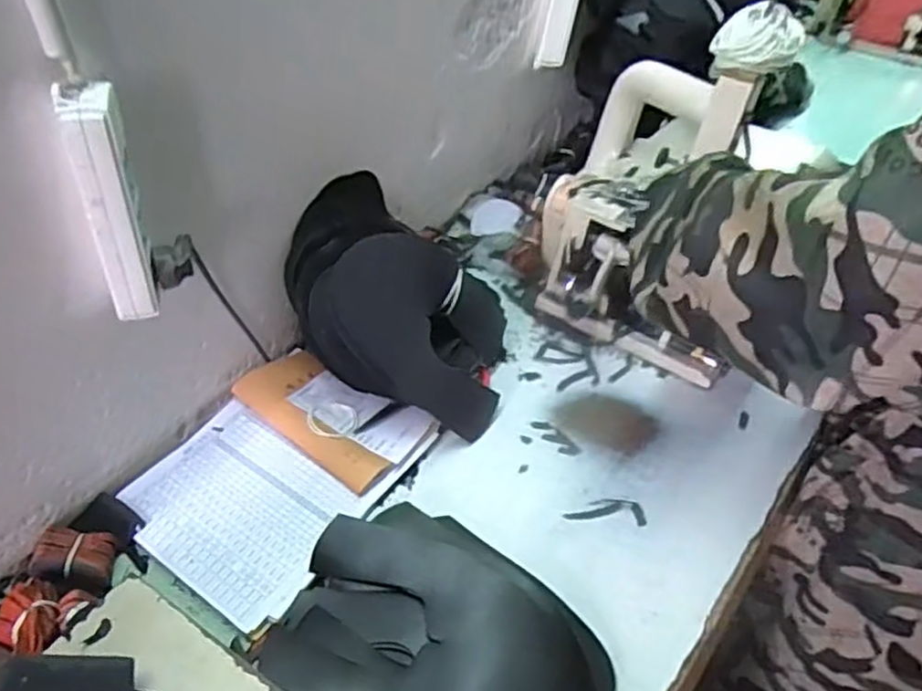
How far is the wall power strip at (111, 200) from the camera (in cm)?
53.1
